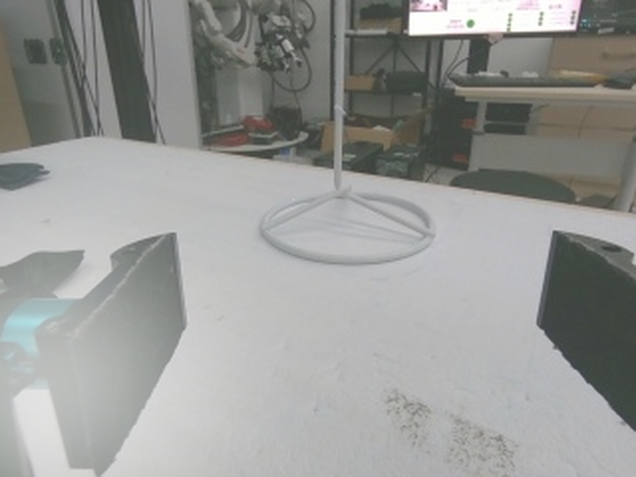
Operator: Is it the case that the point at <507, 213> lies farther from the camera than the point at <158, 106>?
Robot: no
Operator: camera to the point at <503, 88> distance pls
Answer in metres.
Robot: 1.31
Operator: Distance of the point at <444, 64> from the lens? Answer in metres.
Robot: 2.95
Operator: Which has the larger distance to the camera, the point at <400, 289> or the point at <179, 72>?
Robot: point at <179, 72>
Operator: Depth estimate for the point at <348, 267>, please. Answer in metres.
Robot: 0.28
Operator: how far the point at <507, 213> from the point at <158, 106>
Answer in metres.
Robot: 2.43
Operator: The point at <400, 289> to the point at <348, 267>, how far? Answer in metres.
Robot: 0.04
